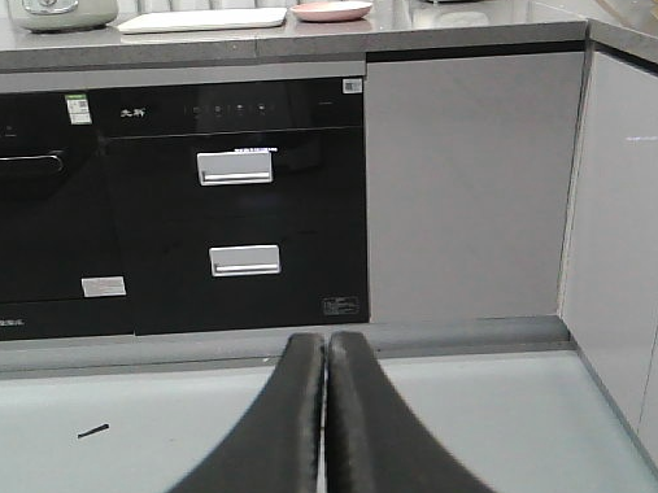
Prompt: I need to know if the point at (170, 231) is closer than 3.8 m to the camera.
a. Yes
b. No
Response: a.

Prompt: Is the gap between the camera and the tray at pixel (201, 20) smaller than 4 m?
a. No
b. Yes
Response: b.

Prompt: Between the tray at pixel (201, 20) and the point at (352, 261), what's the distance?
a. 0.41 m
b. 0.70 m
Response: b.

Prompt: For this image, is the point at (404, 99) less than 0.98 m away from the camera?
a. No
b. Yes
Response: a.

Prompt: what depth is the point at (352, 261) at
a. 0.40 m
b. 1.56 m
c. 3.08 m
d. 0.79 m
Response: b.

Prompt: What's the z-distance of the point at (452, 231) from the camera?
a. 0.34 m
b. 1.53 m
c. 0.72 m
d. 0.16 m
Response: b.

